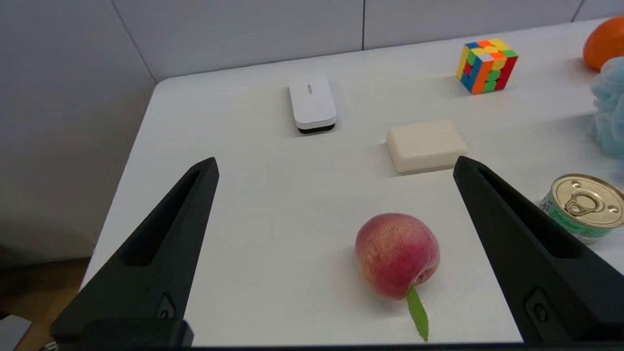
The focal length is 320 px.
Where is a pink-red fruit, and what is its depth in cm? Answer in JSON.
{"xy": [397, 254], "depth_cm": 25.5}
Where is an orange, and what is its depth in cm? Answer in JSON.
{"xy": [604, 44], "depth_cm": 45.7}
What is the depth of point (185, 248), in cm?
8.7
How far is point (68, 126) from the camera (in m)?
0.656
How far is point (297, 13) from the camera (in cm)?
53.5
